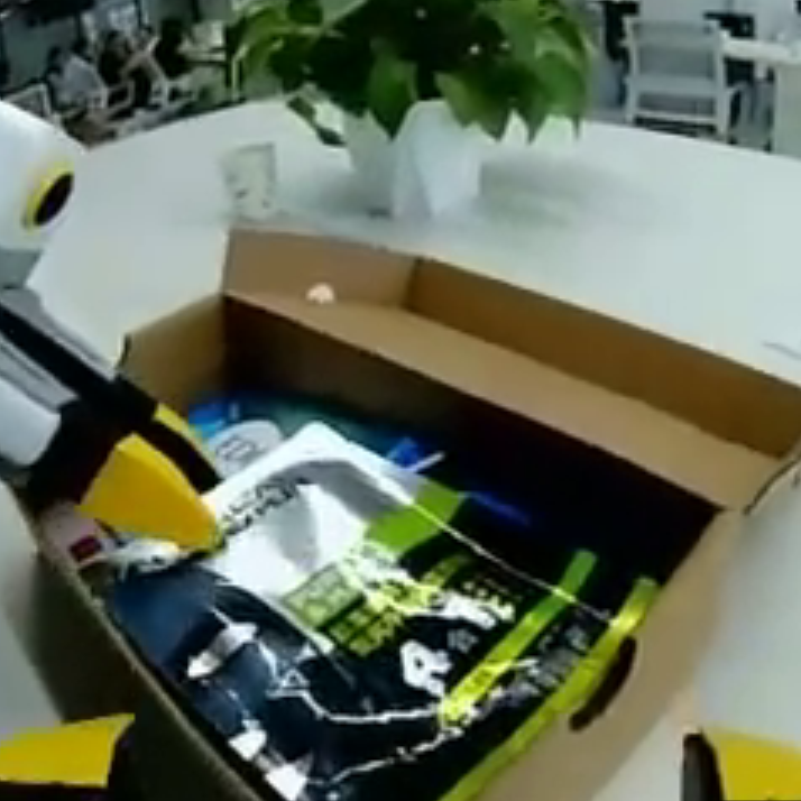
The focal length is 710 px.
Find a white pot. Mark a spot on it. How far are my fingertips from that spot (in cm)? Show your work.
Where the fingertips would meet: pixel (466, 691), depth ≈ 12.8 cm
White pot: pixel (419, 173), depth ≈ 70.7 cm
Ahead = object depth − fingertip depth = 70.7 − 12.8 = 57.9 cm
Right of the fingertips ≈ 0.1 cm
Down from the fingertips ≈ -29.0 cm
Total distance = √(ahead² + right² + down²) = √(57.9² + 0.1² + (-29.0)²) = 64.8 cm
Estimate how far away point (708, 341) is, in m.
0.46
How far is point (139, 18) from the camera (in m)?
5.45
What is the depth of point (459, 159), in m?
0.73
